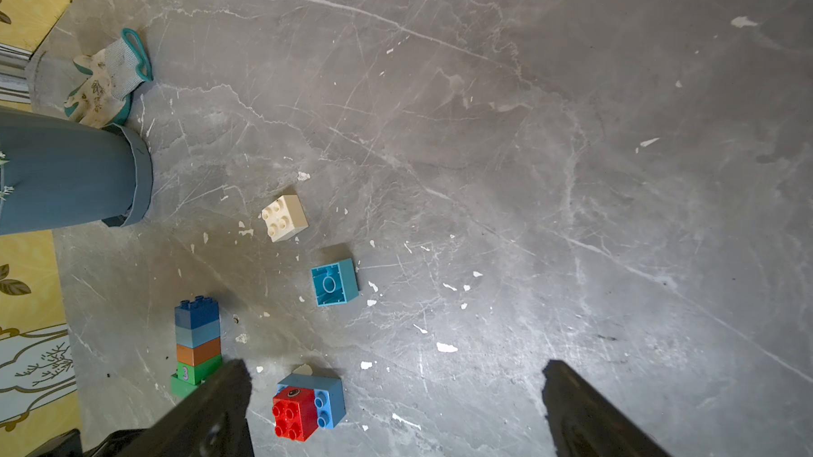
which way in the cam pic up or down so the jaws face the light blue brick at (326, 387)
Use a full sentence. Seen from the hand camera, aiming at the light blue brick at (326, 387) calls for a shift down.
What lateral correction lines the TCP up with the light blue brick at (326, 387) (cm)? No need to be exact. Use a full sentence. Measured left/right from the fingertips, the light blue brick at (326, 387) sits 6 centimeters left.
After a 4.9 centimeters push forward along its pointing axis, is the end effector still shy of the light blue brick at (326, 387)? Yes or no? Yes.
